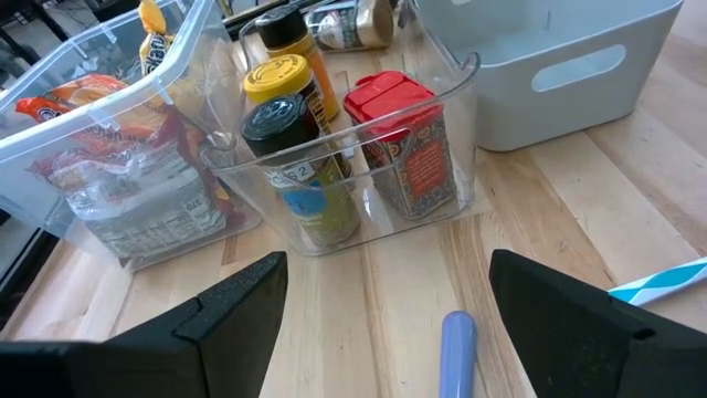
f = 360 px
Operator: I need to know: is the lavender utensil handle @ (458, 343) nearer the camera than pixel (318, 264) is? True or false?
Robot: true
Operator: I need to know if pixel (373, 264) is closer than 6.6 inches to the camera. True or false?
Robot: false
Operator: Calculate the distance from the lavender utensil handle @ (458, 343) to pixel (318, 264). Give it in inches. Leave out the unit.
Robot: 4.5
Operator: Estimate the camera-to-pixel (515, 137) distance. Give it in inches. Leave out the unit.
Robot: 10.4
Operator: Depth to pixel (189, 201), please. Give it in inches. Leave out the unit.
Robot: 10.9
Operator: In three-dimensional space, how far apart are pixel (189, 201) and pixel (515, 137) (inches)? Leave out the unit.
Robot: 9.9
